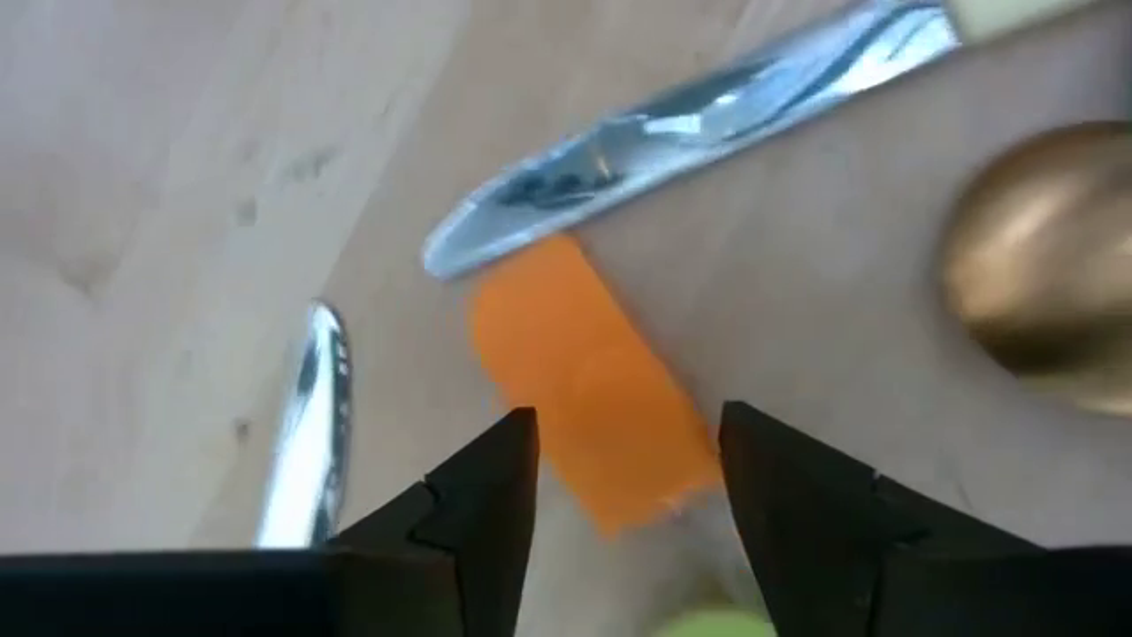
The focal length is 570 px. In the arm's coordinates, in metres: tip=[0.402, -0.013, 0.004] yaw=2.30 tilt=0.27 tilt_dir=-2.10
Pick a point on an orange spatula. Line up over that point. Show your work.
Orange spatula: pixel (593, 399)
Going straight down, the gripper lands at: (623, 417)
Offset right in the image ≈ -0.007 m
Offset up in the image ≈ 0.003 m
Image right, in the arm's axes = (cos(yaw), sin(yaw)) = (cos(2.30), sin(2.30)) = (-0.666, 0.746)
Image up, in the arm's axes = (-sin(yaw), cos(yaw)) = (-0.746, -0.666)
Move = offset right * image right + offset up * image up = -0.007 * (-0.666, 0.746) + 0.003 * (-0.746, -0.666) = (0.002, -0.007) m
New position = tip + move = (0.402, -0.013) + (0.002, -0.007) = (0.404, -0.020) m
Distance to move = sqrt(0.002^2 + (-0.007)^2) = 0.007 m
Lined up already (within 0.02 m)? 0.007 < 0.02, so yes
